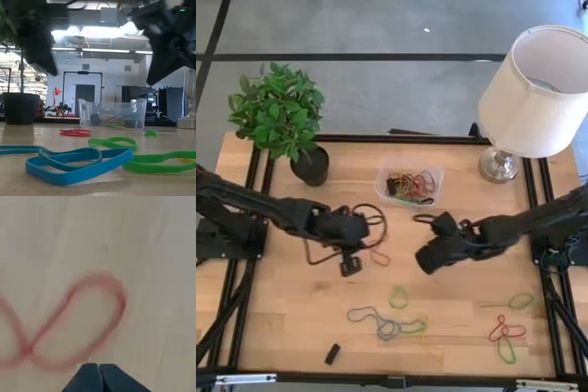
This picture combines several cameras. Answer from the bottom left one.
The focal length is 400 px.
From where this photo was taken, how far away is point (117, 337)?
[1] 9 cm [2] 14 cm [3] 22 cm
[3]
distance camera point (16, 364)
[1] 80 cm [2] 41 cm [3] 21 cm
[3]
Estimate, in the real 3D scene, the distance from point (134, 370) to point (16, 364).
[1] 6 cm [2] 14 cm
[1]
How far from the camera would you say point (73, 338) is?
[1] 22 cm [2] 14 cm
[1]
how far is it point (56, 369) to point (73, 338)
2 cm
